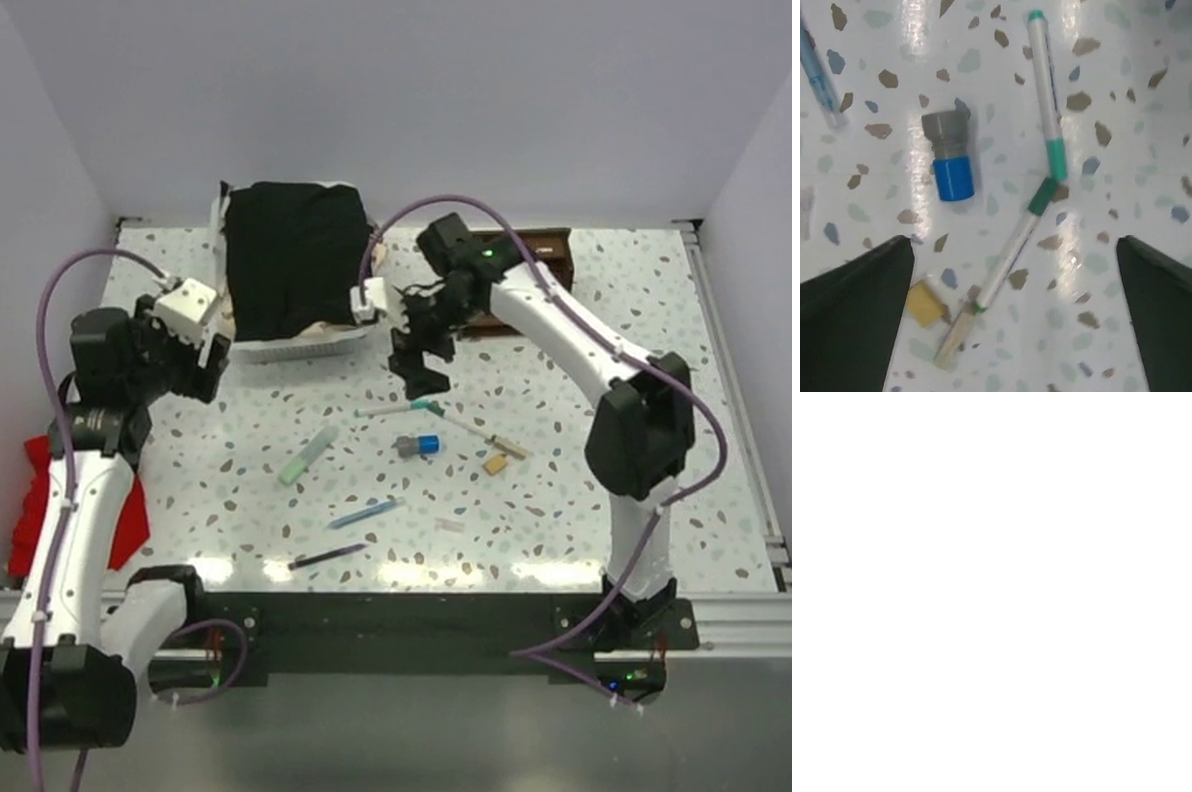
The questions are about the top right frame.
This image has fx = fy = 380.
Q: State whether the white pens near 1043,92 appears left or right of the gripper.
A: The answer is right.
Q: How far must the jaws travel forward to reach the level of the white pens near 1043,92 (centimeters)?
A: Approximately 16.0 centimeters.
